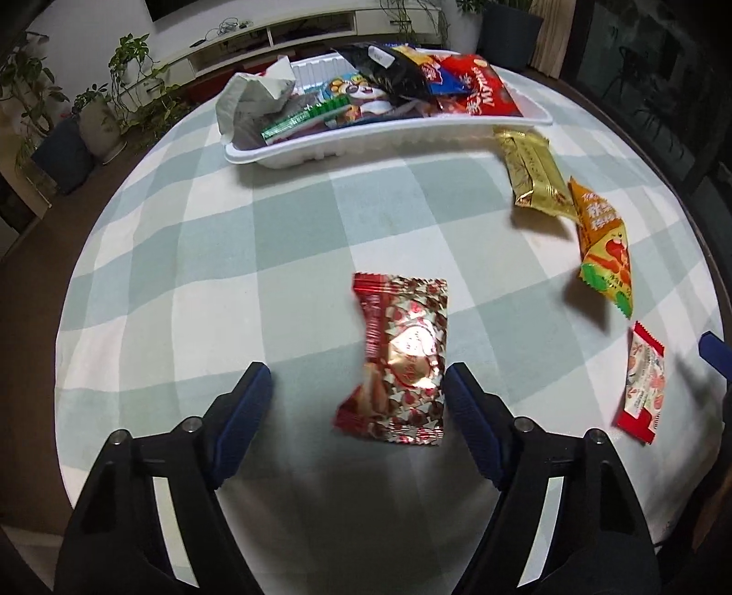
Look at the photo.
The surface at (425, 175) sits 169 millimeters from the camera.
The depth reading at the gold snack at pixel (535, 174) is 142 millimeters.
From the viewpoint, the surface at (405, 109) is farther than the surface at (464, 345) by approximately 72 millimeters.
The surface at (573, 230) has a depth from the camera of 144 millimeters.
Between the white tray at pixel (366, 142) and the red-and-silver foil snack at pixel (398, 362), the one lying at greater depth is the white tray.
